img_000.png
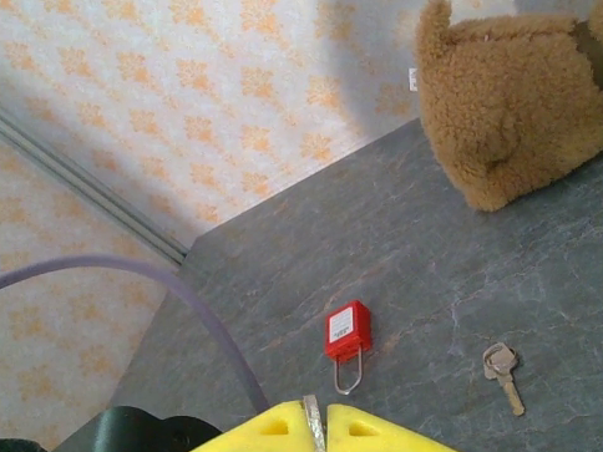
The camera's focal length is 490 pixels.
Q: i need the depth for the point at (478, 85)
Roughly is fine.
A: 34 cm
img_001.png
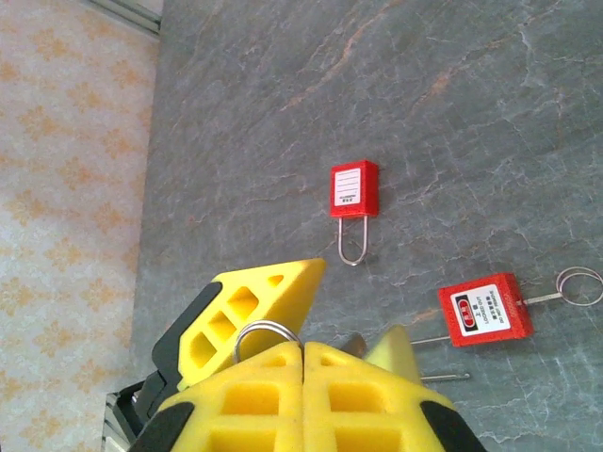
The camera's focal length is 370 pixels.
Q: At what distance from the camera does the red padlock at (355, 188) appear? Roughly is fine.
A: 31 cm
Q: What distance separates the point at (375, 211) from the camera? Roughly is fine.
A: 31 cm
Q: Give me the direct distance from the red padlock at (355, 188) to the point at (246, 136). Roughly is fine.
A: 21 cm
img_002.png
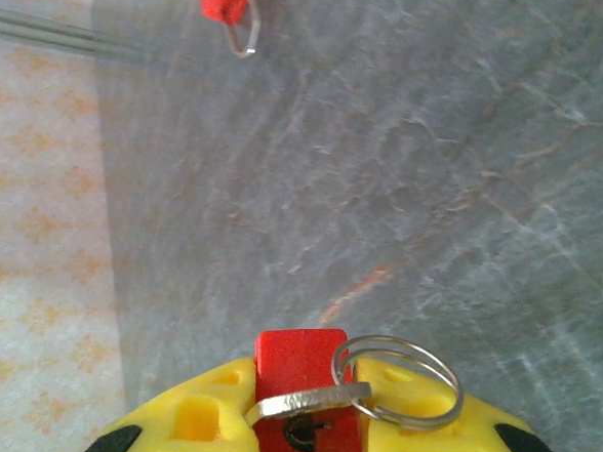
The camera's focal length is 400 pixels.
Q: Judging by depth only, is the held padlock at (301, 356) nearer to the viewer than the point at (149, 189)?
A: yes
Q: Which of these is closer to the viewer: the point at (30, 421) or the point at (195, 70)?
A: the point at (195, 70)
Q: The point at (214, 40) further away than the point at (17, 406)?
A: no
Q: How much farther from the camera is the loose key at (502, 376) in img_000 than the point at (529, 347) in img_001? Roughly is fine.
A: 8 cm
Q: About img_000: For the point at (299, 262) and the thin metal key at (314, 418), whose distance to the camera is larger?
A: the point at (299, 262)
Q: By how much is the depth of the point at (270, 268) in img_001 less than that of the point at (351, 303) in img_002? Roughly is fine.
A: 3 cm
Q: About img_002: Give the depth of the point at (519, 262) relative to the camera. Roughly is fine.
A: 10 cm
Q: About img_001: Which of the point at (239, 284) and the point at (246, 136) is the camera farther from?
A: the point at (246, 136)
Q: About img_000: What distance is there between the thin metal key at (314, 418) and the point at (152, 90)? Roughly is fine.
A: 73 cm
